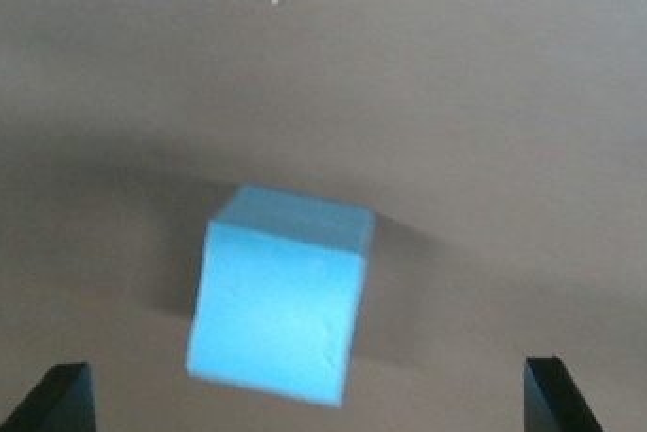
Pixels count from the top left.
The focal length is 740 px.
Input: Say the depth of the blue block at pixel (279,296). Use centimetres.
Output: 27.1 centimetres
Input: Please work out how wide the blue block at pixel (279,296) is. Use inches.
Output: 2.4 inches
